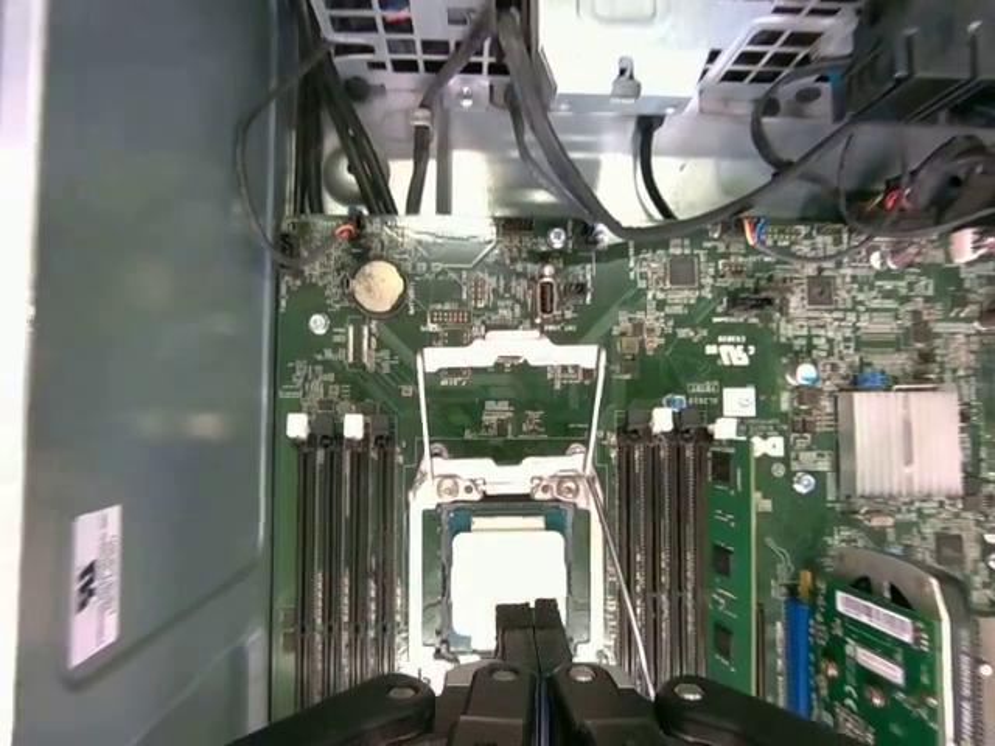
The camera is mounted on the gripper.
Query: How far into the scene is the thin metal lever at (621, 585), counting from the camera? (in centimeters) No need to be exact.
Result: I'd estimate 24 centimeters.
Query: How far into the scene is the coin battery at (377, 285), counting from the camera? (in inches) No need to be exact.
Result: 9 inches.
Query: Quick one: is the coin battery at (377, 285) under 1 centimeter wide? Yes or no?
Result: no
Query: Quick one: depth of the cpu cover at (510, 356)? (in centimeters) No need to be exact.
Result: That's 25 centimeters.
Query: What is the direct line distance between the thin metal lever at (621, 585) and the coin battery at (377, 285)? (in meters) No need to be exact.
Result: Estimated: 0.15 meters.
